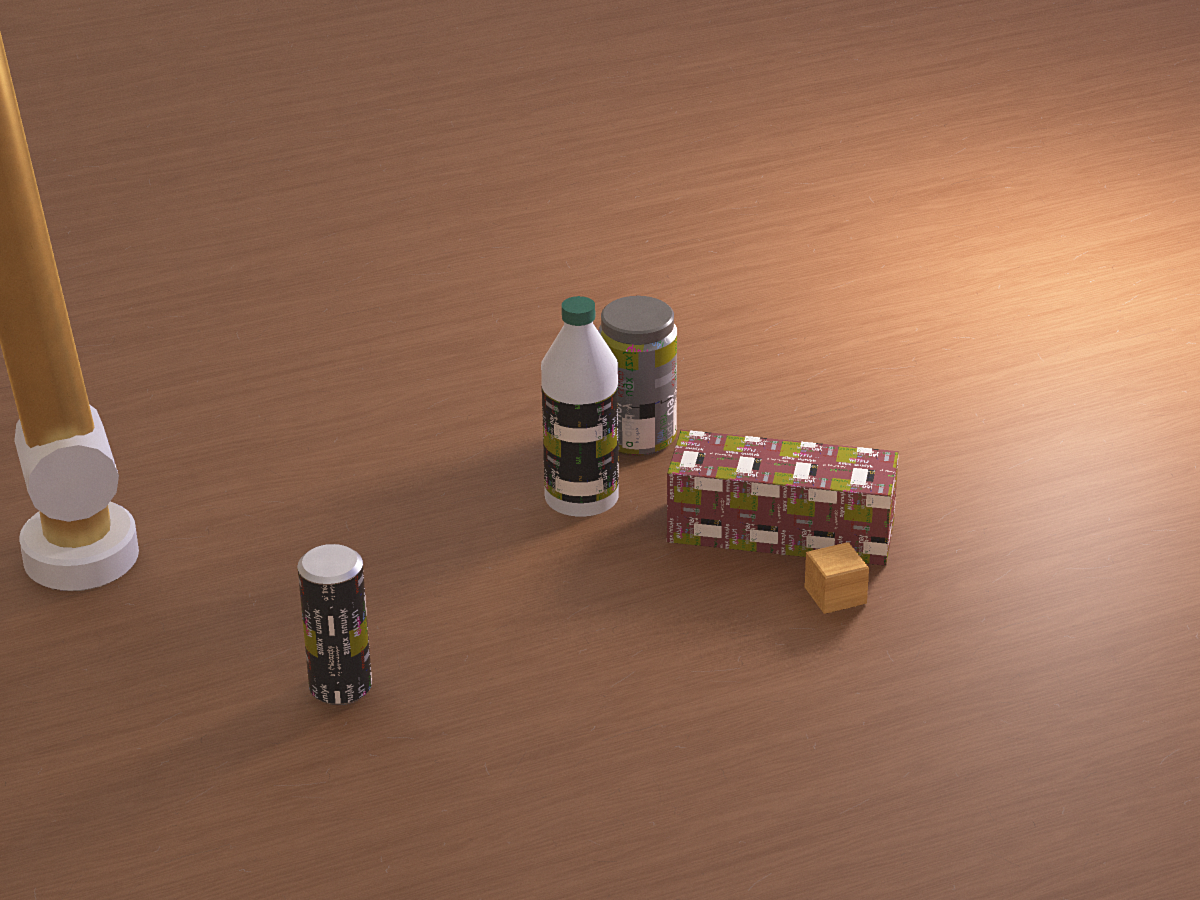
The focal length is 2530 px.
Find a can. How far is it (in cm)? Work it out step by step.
Position in the image: (335, 624)
Edge pixels: (328, 544), (342, 704)
Span in the image = sqrt((342 - 328)^2 + (704 - 544)^2) = 161 px
Real span: about 14.0 cm
Depth = focal length * real span / span in the image = 2530 * 14.0 / 161 = 220.0 cm
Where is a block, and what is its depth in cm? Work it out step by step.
Position in the image: (836, 577)
Edge pixels: (805, 585), (868, 570)
Span in the image = sqrt((868 - 805)^2 + (585 - 570)^2) = 65 px
Real span: about 5.8 cm
Depth = focal length * real span / span in the image = 2530 * 5.8 / 65 = 225.8 cm
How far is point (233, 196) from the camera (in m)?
2.867
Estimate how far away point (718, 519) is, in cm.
227.8
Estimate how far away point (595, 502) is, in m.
2.334
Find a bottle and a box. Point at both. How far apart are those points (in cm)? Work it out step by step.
Bottle: pixel (580, 416), depth: about 227.8 cm
Box: pixel (780, 495), depth: about 225.1 cm
Offset in the image plane: about 19.2 cm
Depth offset = 227.8 - 225.1 = 2.7 cm
Distance = sqrt(offset in the image plane^2 + depth offset^2) = sqrt(19.2^2 + 2.7^2) = 19.4 cm
